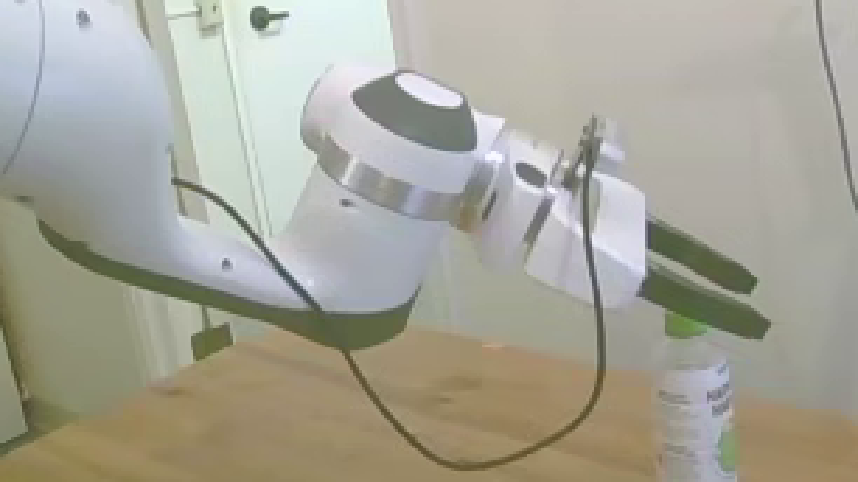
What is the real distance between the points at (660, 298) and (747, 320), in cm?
6.3
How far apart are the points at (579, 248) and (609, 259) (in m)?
0.02
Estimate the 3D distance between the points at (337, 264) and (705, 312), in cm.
25.4
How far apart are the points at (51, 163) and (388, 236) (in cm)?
22.0
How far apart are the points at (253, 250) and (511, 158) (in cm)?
19.0
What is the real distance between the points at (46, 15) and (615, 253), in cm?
36.9
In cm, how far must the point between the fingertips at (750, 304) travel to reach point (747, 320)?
4.9
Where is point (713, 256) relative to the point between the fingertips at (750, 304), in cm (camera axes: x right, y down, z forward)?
-1.9, -3.2, 3.6
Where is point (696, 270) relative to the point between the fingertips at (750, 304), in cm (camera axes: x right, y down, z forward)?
-3.1, -2.1, 4.1
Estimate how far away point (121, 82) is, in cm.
54.1
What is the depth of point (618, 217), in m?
0.79
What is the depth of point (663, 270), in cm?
75.0
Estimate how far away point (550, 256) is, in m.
0.72
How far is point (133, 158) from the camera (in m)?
0.56
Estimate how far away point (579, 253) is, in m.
0.71
